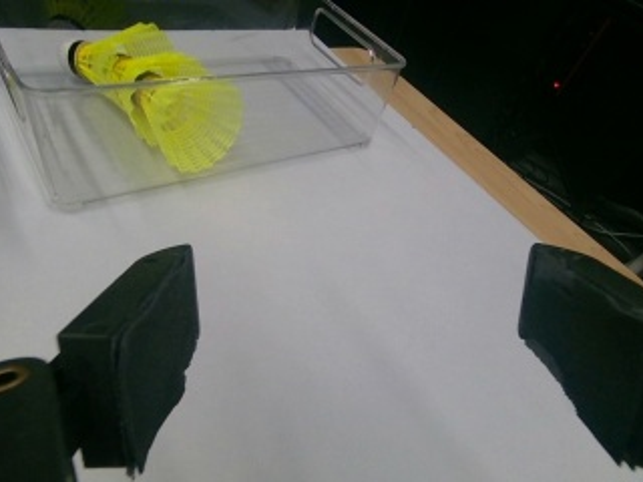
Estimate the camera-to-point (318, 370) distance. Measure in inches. roughly 8.9 in
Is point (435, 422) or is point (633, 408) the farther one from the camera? point (435, 422)
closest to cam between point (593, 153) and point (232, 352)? point (232, 352)
